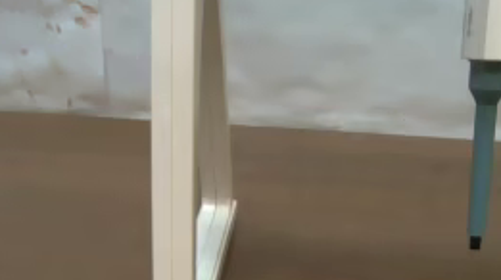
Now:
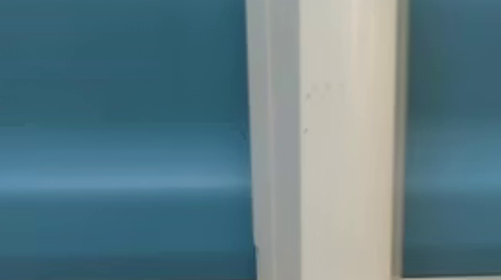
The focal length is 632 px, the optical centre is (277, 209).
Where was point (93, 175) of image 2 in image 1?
out of view
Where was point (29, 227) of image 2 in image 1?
out of view
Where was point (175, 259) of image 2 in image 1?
out of view
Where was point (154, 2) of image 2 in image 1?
out of view
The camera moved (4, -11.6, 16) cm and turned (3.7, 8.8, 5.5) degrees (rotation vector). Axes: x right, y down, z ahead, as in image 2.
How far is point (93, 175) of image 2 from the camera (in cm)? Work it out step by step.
In image 1: out of view, so can't triangulate
Depth by eye ≈ 12.8 cm
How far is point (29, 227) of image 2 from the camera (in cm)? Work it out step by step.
In image 1: out of view, so can't triangulate
Depth by eye ≈ 12.9 cm
